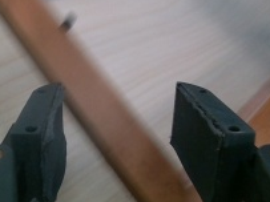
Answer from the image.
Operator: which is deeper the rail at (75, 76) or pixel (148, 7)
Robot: Pixel (148, 7) is more distant.
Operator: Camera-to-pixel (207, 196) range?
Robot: 80 millimeters.
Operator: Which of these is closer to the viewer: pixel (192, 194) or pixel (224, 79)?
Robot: Pixel (192, 194) sits closer.
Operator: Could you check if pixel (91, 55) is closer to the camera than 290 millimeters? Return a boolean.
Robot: True
